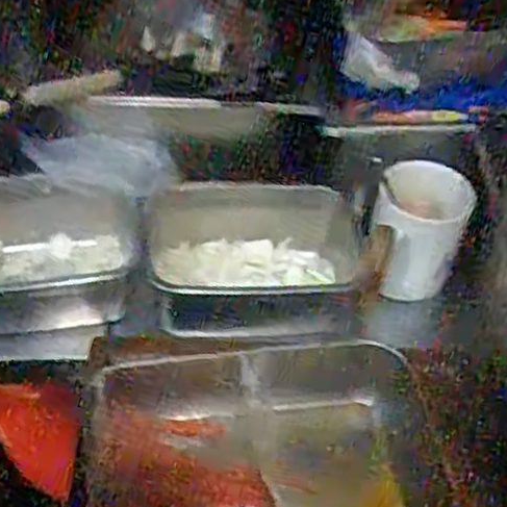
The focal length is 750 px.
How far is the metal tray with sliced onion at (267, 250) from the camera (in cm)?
66.3
